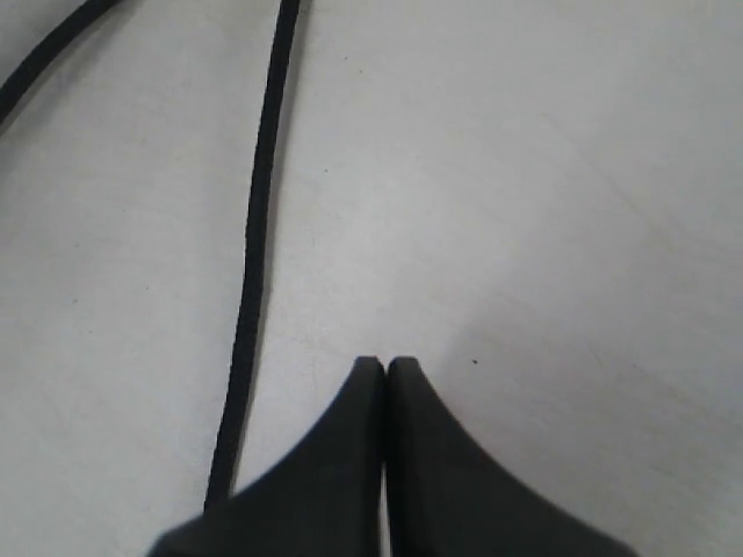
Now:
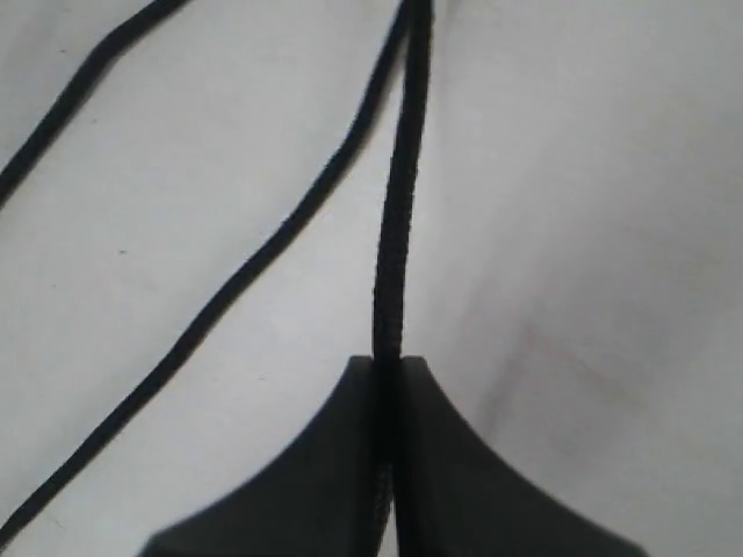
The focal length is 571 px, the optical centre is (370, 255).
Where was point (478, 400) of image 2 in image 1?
[98, 526]
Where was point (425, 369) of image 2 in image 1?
on the gripper
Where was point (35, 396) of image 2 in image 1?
out of view
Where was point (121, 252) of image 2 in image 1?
out of view
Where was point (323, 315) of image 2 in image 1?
out of view
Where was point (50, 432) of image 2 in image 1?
out of view
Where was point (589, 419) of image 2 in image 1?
hidden
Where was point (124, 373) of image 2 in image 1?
out of view
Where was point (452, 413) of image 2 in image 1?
on the gripper
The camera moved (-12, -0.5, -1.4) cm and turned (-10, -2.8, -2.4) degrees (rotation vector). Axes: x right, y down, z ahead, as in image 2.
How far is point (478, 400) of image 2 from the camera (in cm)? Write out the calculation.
In image 1: (98, 526)
Lens distortion: small
Without the rotation = (98, 526) rotated by (10, 2.8, 2.4) degrees = (139, 398)
Disparity in x = 139 − 478 = -339 px
Pixels from centre = 139 − 370 = -231 px
Depth = (focal length × move right − pixels from centre × move ahead) / disparity = (571 × (-12) − (-231) × (-1.4)) / (-339) = (-6852 − 323.4) / (-339) = -7175.4 / (-339) = 21.2 cm
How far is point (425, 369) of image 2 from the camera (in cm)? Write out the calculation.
In image 1: it moves with the camera, so can't triangulate
Depth by eye ≈ 11.0 cm
